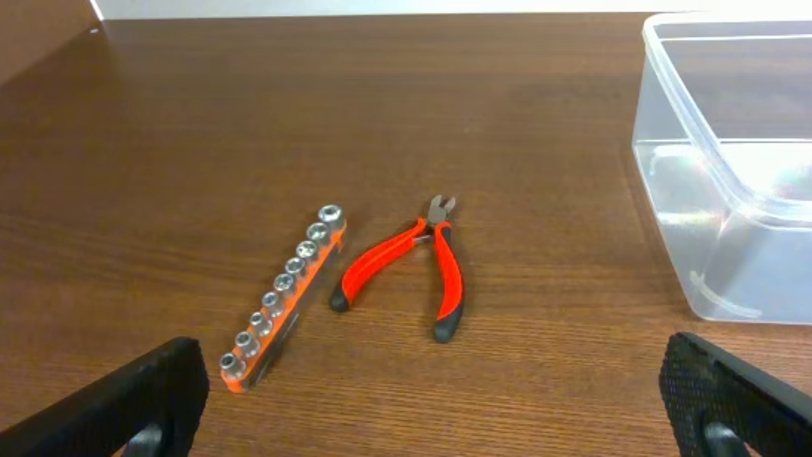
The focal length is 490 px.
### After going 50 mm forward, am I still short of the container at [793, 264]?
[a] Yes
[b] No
[a] Yes

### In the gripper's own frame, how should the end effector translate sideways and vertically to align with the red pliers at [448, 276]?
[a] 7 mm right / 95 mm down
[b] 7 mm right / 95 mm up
[a] 7 mm right / 95 mm down

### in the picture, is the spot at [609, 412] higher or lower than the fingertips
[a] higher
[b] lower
[b] lower

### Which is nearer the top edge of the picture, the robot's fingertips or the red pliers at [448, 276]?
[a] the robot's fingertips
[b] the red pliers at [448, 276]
[b] the red pliers at [448, 276]

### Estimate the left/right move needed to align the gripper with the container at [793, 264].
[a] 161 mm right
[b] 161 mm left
[a] 161 mm right

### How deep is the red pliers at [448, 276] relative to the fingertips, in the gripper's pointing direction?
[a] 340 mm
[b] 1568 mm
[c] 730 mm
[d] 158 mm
[d] 158 mm

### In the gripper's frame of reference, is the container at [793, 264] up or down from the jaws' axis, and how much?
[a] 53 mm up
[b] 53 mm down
[b] 53 mm down

